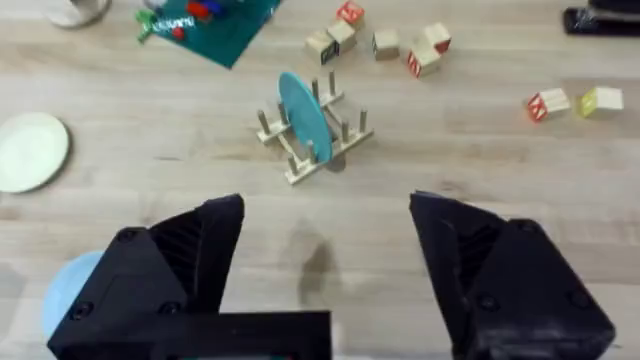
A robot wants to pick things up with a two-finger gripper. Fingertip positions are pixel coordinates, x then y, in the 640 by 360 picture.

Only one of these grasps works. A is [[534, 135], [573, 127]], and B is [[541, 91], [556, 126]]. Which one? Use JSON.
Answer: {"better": "B", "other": "misses"}

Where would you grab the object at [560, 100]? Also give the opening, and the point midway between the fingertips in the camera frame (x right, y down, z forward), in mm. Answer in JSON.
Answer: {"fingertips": [[515, 94], [572, 127]], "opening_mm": 82, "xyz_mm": [289, -84, 481]}

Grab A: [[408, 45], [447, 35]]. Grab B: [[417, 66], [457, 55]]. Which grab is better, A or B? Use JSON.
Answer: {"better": "A", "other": "finger_hits_object"}

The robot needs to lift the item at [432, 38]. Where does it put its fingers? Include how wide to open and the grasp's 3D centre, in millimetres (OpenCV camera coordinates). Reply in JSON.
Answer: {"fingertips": [[406, 46], [445, 62]], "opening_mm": 59, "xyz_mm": [143, -170, 516]}

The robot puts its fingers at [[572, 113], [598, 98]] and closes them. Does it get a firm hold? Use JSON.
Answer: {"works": false, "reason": "finger_hits_object"}

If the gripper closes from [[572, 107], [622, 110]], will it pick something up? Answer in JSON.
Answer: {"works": true}

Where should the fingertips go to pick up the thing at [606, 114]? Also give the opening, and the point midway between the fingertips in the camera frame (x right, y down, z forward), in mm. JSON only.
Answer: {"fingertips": [[583, 91], [587, 120]], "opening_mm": 44, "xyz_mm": [344, -91, 481]}

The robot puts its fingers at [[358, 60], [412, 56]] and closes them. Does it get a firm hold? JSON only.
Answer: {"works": false, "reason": "blocked"}

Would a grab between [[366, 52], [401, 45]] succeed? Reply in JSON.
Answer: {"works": true}

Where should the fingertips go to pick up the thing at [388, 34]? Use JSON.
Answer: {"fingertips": [[365, 52], [403, 46]]}

